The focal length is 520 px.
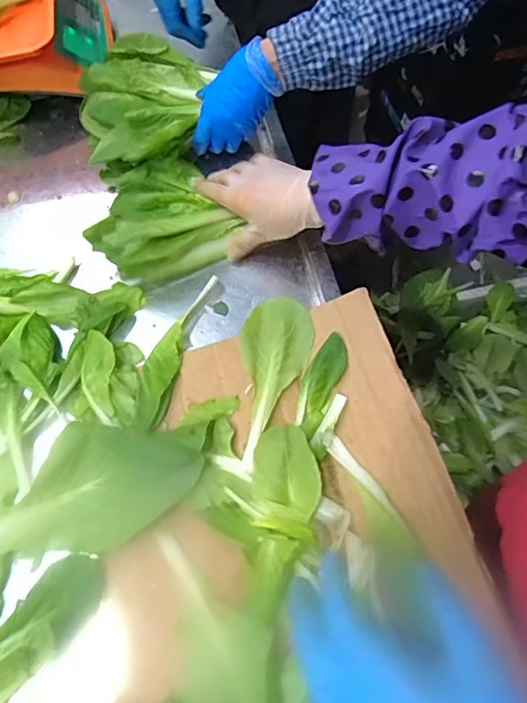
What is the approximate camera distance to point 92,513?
17.75 inches

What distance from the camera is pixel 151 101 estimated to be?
1.961 feet

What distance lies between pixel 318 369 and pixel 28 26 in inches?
20.24

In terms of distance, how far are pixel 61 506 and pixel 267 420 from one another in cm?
18.0

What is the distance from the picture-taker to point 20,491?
46.1 cm

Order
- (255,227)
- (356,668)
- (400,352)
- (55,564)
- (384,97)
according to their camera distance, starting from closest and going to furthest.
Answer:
(356,668) < (55,564) < (255,227) < (400,352) < (384,97)

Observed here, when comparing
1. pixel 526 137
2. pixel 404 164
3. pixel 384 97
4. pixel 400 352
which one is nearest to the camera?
pixel 526 137

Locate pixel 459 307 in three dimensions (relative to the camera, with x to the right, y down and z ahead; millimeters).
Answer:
(385, -94, 1035)

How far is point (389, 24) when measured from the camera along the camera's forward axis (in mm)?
465

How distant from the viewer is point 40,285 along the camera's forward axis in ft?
1.699

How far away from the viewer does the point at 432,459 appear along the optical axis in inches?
17.19

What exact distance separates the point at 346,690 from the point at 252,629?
4.19 inches

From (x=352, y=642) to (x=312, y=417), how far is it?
0.180 meters

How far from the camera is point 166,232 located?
494 millimetres

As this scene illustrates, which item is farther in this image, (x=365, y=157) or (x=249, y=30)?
(x=249, y=30)

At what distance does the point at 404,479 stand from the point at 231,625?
6.50 inches

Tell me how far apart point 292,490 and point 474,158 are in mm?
293

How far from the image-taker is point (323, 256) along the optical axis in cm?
52.6

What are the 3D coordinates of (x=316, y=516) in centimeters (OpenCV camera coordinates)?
(4.1, 12.3, 43.5)

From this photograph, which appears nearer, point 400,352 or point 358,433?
point 358,433

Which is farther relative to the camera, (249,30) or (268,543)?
(249,30)

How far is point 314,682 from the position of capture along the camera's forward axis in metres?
0.331

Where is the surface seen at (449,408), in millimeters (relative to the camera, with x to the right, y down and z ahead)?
(328, 90, 965)
